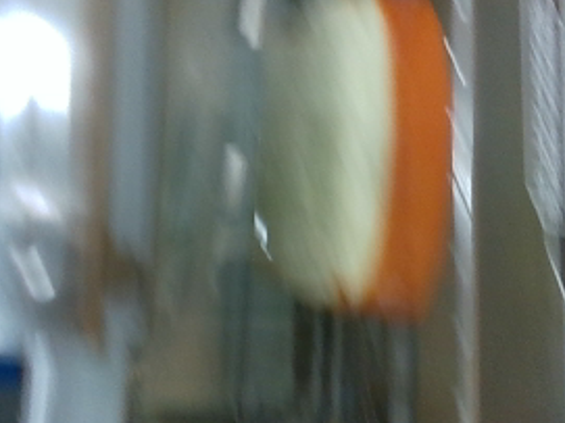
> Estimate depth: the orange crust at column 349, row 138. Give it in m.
Approximately 0.202 metres
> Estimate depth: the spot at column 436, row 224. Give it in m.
Approximately 0.189 metres
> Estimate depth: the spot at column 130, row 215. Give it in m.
Approximately 0.169 metres
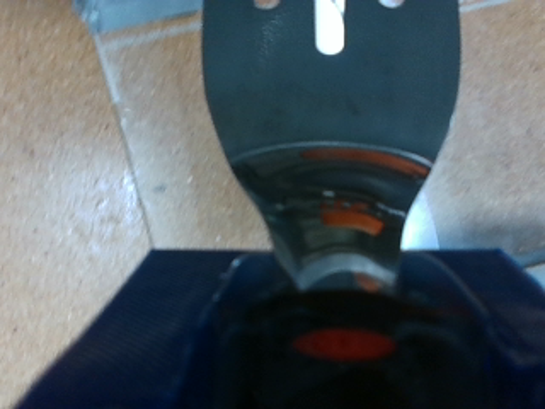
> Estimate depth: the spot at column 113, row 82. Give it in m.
Approximately 0.264 metres
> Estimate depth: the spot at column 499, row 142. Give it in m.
Approximately 0.277 metres
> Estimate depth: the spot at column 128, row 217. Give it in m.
Approximately 0.270 metres
